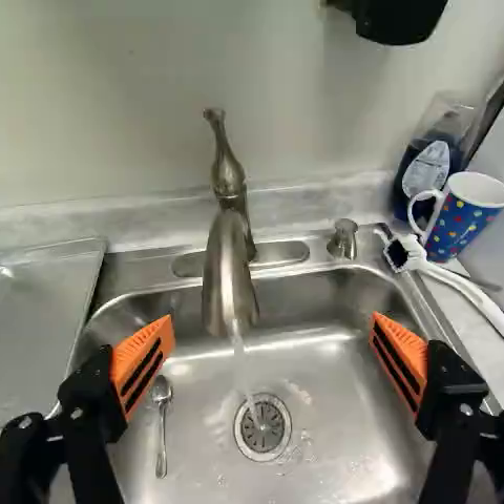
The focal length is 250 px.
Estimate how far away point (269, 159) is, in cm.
44.9
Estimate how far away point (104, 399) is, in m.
0.109
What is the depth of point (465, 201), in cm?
35.8
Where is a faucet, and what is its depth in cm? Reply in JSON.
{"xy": [230, 310], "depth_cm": 21.1}
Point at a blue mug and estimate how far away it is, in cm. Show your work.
Position in the image: (473, 198)
Edges: (446, 183), (475, 235)
Size in pixels = √((475 − 446)² + (235 − 183)²) = 60 px
True size ≈ 9.6 cm
Depth = focal length × true size ÷ size in pixels = 250 × 9.6 ÷ 60 = 40.0 cm
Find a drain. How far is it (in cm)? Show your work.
Position in the image: (263, 443)
Edges: (234, 427), (291, 427)
Size in pixels = 291 − 234 = 57 px
True size ≈ 11.2 cm
Depth = focal length × true size ÷ size in pixels = 250 × 11.2 ÷ 57 = 49.1 cm
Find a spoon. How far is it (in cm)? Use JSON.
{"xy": [162, 391], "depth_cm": 51.1}
